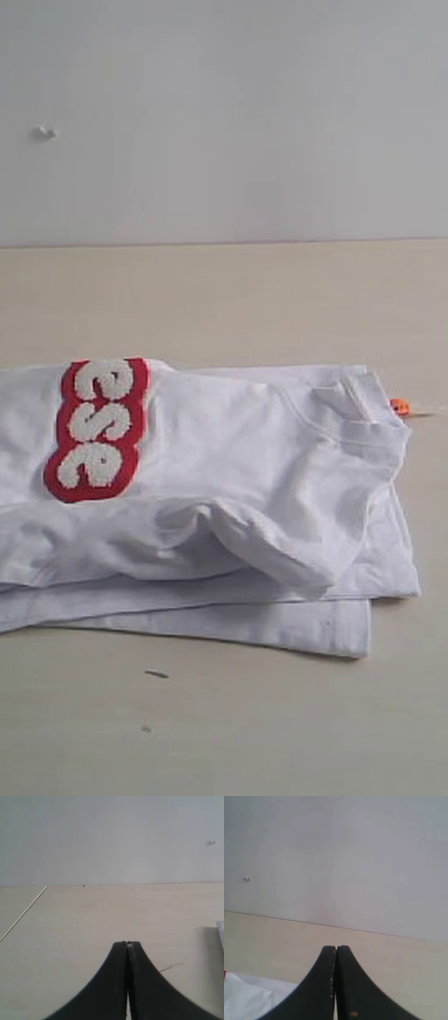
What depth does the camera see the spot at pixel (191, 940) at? ~47 cm.
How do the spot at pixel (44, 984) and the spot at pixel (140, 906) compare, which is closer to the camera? The spot at pixel (44, 984).
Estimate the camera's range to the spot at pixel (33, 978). ~43 cm.
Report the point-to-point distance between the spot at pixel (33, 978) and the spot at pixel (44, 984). ~3 cm.
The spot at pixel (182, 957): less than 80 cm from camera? Yes.
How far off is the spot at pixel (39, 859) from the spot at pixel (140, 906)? ~34 cm.
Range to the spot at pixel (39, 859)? ~70 cm.
